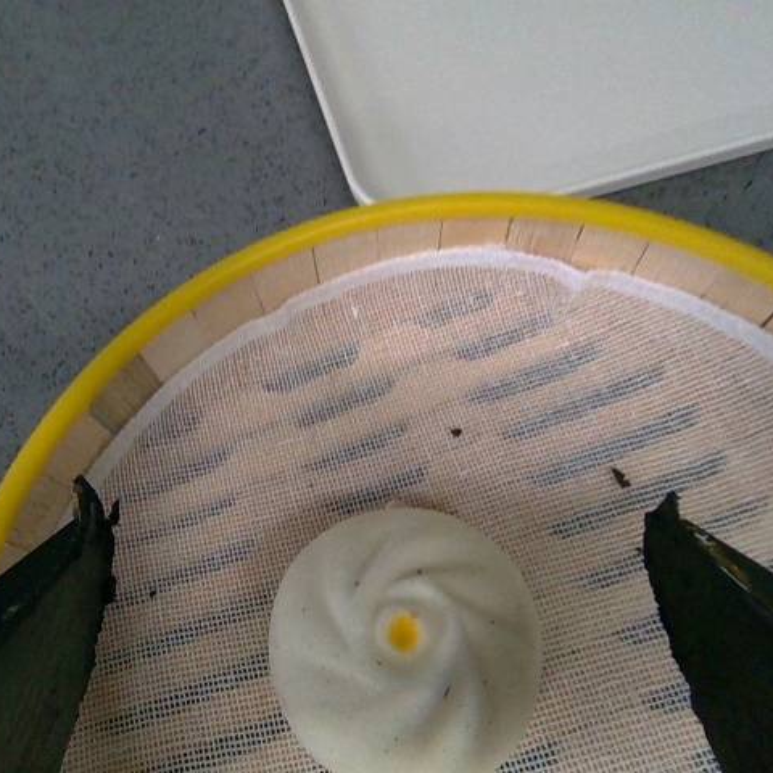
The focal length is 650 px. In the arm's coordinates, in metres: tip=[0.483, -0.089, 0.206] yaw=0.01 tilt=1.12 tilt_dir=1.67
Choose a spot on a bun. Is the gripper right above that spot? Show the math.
Bun: pixel (406, 649)
Where the gripper would land: (388, 573)
Error right in the picture ~ 0.003 m
Error up in the picture ~ -0.015 m
Picture right, in the arm's axes = (cos(yaw), sin(yaw)) = (cos(0.01), sin(0.01)) = (1.000, 0.010)
Picture up, in the arm's axes = (-sin(yaw), cos(yaw)) = (-0.010, 1.000)
Move = error right * picture right + error up * picture up = 0.003 * (1.000, 0.010) + (-0.015) * (-0.010, 1.000) = (0.003, -0.015) m
Goal = tip + move = (0.483, -0.089) + (0.003, -0.015) = (0.486, -0.104) m
Distance to move = sqrt(0.003**2 + (-0.015)**2) = 0.015 m
Lined up (within 0.02 m)? 0.015 < 0.02, so yes
